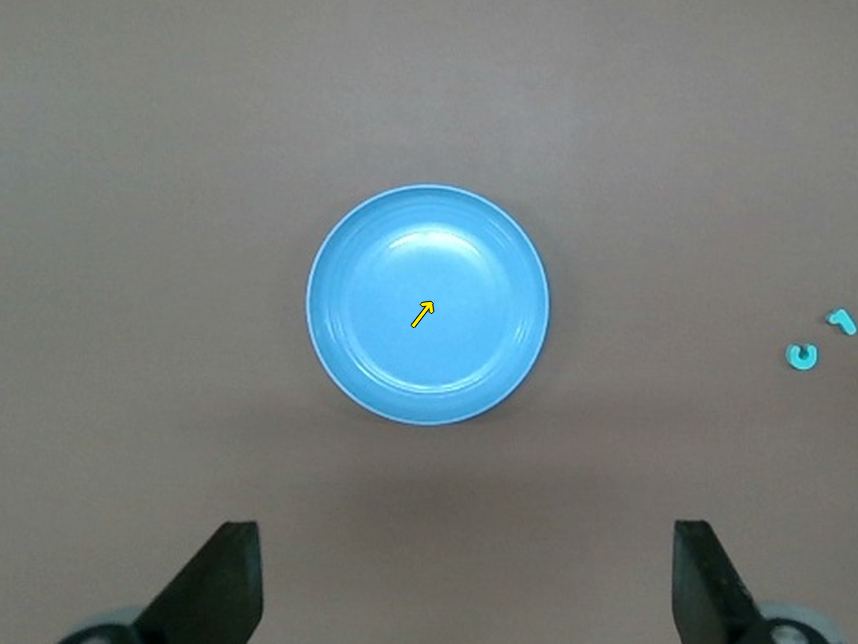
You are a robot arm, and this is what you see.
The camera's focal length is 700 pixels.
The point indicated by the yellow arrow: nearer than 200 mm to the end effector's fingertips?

no

